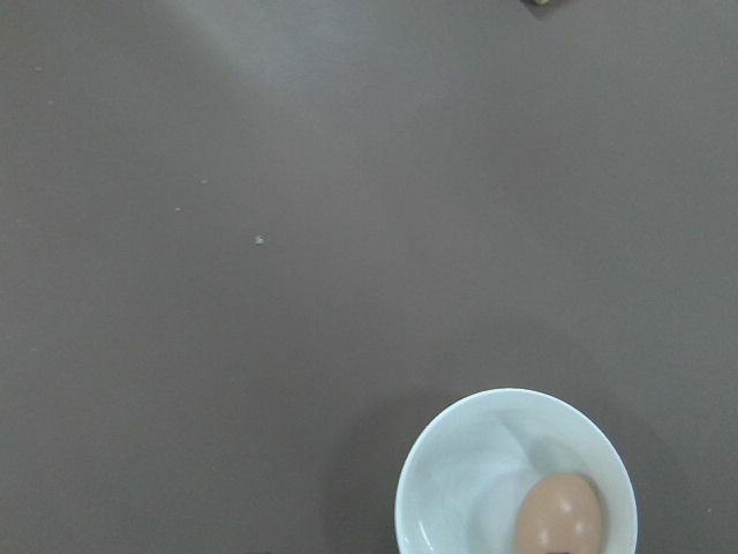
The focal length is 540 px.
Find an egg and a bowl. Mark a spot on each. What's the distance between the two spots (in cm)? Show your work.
Egg: at (559, 516), depth ≈ 24.9 cm
Bowl: at (473, 466), depth ≈ 27.4 cm
Offset in the image plane ≈ 3.8 cm
Depth offset = 27.4 - 24.9 = 2.5 cm
Total distance = sqrt(offset in the image plane^2 + depth offset^2) = sqrt(3.8^2 + 2.5^2) = 4.5 cm
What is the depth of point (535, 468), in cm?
27.0
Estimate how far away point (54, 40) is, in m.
0.326
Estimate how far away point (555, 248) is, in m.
0.319
